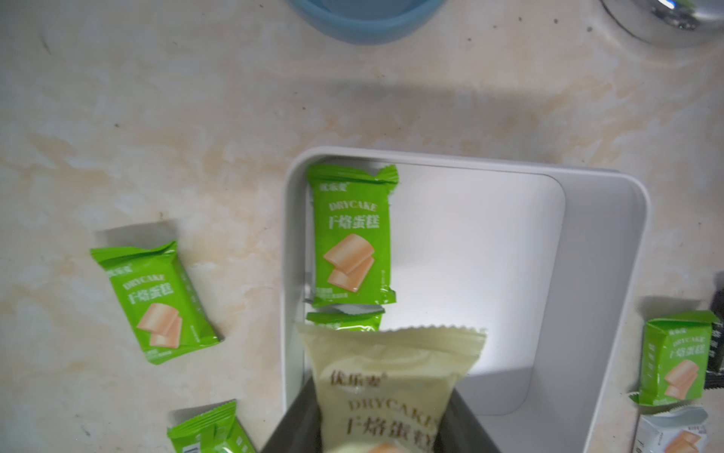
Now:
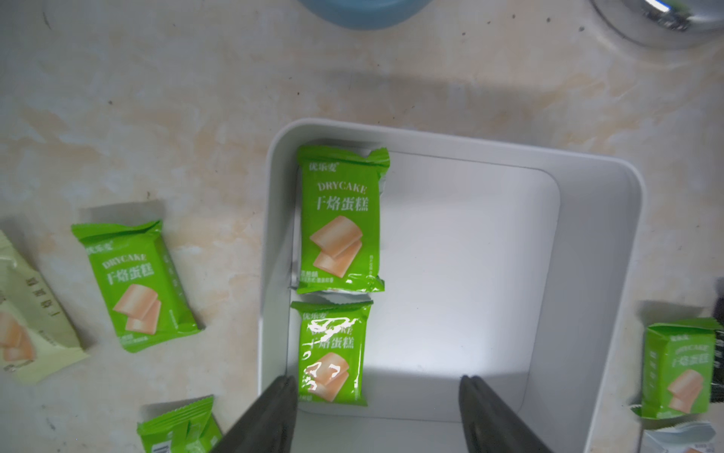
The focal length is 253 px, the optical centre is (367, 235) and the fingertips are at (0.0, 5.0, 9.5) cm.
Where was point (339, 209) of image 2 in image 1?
[351, 227]
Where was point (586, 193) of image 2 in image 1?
[591, 200]
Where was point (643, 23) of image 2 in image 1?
[651, 21]
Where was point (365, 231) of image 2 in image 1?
[377, 248]
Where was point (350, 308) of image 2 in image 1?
[363, 317]
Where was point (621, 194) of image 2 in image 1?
[626, 206]
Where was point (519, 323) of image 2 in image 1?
[523, 322]
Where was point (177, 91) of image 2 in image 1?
[182, 110]
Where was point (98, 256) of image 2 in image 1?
[118, 278]
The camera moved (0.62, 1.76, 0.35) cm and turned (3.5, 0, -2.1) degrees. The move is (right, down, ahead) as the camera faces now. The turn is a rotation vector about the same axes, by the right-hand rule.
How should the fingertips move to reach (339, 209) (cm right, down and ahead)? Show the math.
In image 1: (351, 227)
Lens distortion: small
Corrected for the turn = (351, 227) rotated by (-3.5, 0, 2.1) degrees = (351, 242)
Shift in y = 242 − 209 = 33 px
Pixels from centre = 242 − 235 = 7 px
Depth = (focal length × move down − pixels from centre × move ahead) ÷ shift = (253 × 1.76 − 7 × 0.35) ÷ 33 = (445.28 − 2.45) ÷ 33 = 442.83 ÷ 33 = 13.4 cm
Right of the camera = (x − centre x) × depth ÷ focal length = (339 − 367) × 13.4 ÷ 253 = -1.5 cm
Down from the camera = (y − centre y) × depth ÷ focal length = (209 − 235) × 13.4 ÷ 253 = -1.4 cm
From the fingertips = (right, down, depth) − fingertips = (-1.5, -1.4, 13.4) − (0.0, 5.0, 9.5) = (-1.5, -6.4, 3.9) cm
Is that point where the fingertips would close? no
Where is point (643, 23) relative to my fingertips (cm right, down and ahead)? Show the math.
In image 1: (651, 21)
Lens distortion: small
Corrected for the turn = (651, 21) rotated by (-3.5, 0, 2.1) degrees = (645, 56)
Shift in y = 56 − 23 = 33 px
Pixels from centre = 56 − 235 = -179 px
Depth = (focal length × move down − pixels from centre × move ahead) ÷ shift = (253 × 1.76 − (-179) × 0.35) ÷ 33 = (445.28 − (-62.65)) ÷ 33 = 507.93 ÷ 33 = 15.4 cm
Right of the camera ≈ 16.8 cm
Down from the camera ≈ -12.1 cm
From the fingertips = (right, down, depth) − fingertips = (16.8, -12.1, 15.4) − (0.0, 5.0, 9.5) = (16.8, -17.1, 5.9) cm
Is that point where the fingertips would close? no
